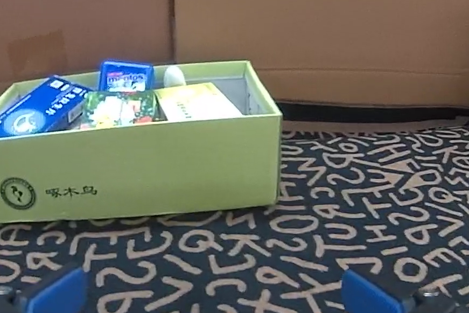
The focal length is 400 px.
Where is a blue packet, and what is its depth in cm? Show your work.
Position in the image: (119, 77)
Edges: (99, 74), (154, 79)
Size in pixels = √((154 − 99)² + (79 − 74)²) = 55 px
Actual size ≈ 5.4 cm
Distance = focal length × actual size / size in pixels = 400 × 5.4 / 55 = 39.3 cm
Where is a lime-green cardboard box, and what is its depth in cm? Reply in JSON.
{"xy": [197, 164], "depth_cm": 31.8}
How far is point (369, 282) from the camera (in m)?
0.102
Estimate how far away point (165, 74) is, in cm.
42.4
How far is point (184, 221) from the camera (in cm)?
33.7
